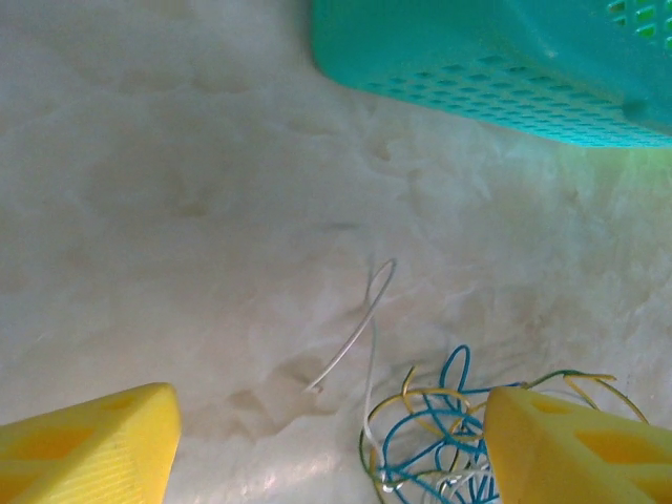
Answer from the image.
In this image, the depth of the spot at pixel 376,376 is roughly 7.1 inches.
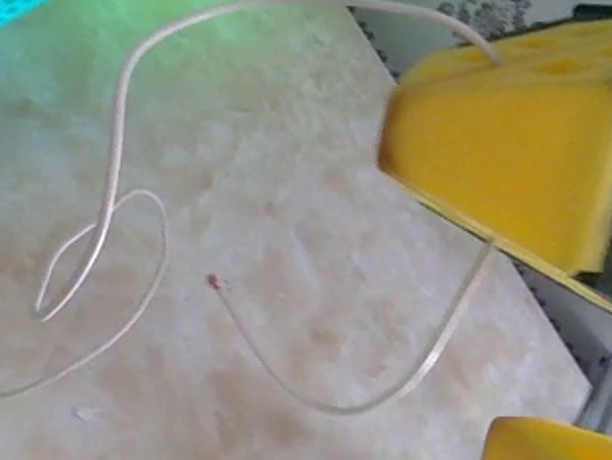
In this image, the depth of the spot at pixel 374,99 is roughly 25.2 inches.
